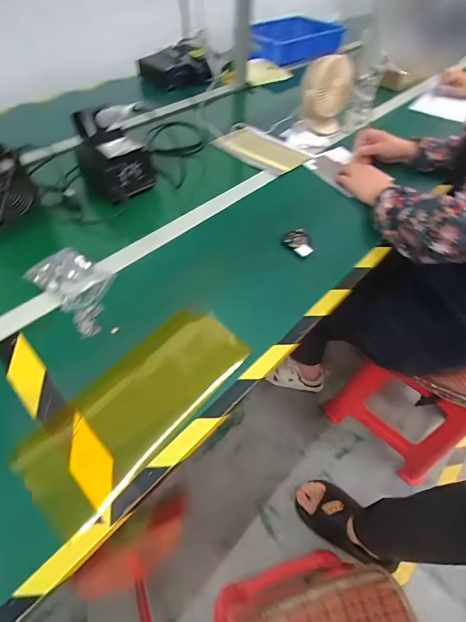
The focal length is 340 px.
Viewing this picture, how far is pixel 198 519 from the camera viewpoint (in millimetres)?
983

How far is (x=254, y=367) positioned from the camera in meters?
0.483

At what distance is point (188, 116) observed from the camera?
1004 mm

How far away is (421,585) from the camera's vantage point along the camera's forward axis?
1.031 meters

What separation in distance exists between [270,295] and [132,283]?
29.5cm

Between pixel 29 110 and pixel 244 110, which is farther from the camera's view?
pixel 244 110

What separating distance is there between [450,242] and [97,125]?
661 millimetres

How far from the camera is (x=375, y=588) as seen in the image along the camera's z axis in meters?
0.595

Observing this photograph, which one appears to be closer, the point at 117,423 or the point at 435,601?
the point at 117,423

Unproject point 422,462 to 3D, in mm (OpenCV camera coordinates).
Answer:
(536, 423, 1003)

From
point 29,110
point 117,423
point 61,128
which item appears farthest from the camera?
point 61,128

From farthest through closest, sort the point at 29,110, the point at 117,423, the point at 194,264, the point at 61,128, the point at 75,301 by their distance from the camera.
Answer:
the point at 61,128 > the point at 29,110 > the point at 117,423 > the point at 194,264 > the point at 75,301

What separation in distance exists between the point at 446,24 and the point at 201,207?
102.6 centimetres

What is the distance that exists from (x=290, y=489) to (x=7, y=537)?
0.859m

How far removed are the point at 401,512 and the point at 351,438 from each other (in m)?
0.423

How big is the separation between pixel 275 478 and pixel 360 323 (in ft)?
1.828

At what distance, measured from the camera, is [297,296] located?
74.2 centimetres

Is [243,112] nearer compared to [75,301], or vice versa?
[75,301]

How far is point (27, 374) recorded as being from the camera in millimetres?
456

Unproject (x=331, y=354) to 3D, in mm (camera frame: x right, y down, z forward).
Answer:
(333, 141, 1166)

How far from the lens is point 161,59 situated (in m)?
1.085

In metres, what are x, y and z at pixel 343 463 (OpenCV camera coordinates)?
(0.358, 0.487, 1.145)

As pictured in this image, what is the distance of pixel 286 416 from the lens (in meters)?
1.160
